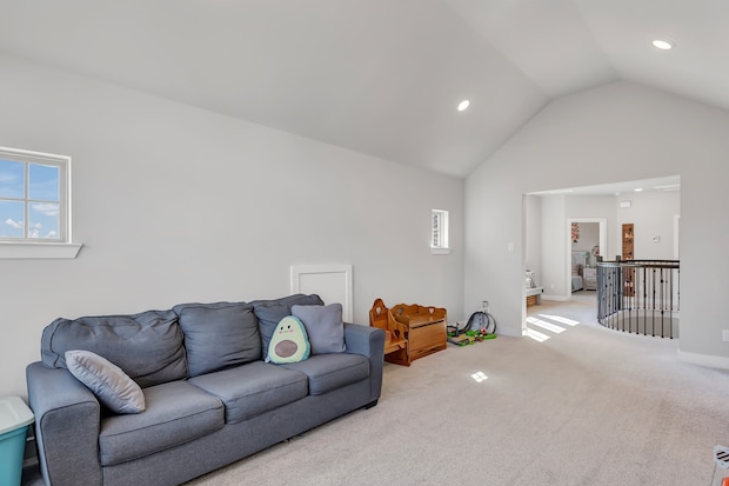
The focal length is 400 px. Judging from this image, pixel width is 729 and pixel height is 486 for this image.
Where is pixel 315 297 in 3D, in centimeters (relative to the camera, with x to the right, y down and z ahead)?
(-47, 52, 380)

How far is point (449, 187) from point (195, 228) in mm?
4084

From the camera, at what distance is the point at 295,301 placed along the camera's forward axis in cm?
361

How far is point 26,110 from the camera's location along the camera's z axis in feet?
8.10

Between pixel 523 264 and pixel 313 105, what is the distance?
3930 mm

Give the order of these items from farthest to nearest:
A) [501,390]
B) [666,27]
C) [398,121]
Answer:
[398,121] → [501,390] → [666,27]

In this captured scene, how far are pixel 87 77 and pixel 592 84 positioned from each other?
5.46 metres

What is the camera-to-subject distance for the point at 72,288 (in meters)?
2.62

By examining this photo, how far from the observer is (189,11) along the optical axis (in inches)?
99.6

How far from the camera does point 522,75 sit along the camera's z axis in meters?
4.72

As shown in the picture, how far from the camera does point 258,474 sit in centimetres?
230

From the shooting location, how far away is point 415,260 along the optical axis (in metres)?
5.51

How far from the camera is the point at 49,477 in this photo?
5.78ft

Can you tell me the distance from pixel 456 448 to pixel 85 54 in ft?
11.4

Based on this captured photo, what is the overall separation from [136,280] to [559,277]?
9.18 m

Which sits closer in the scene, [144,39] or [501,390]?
[144,39]

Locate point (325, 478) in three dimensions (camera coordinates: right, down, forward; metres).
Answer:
(-0.22, 1.33, 2.26)

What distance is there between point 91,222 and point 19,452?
1.39 metres

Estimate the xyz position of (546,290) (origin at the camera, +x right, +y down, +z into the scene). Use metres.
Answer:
(4.43, 1.14, 9.74)

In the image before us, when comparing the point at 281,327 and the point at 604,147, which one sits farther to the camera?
the point at 604,147

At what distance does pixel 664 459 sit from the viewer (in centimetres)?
247

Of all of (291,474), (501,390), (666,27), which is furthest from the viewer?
(501,390)
